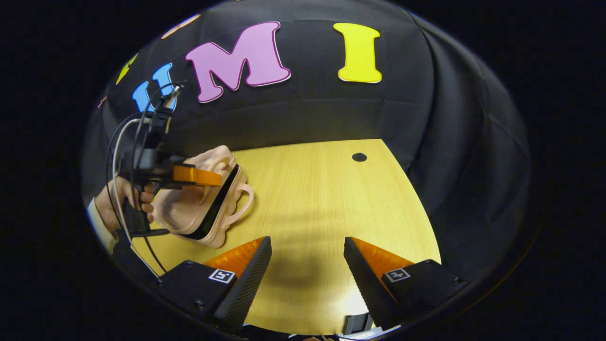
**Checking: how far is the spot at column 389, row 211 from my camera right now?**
33.9 centimeters or so.

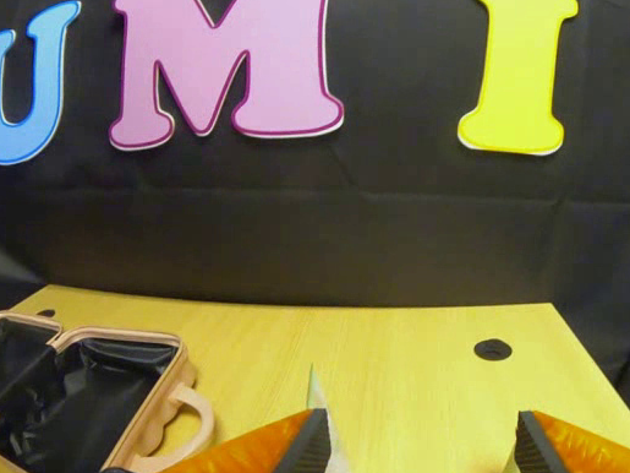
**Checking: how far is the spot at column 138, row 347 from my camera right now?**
49.0 centimeters or so.

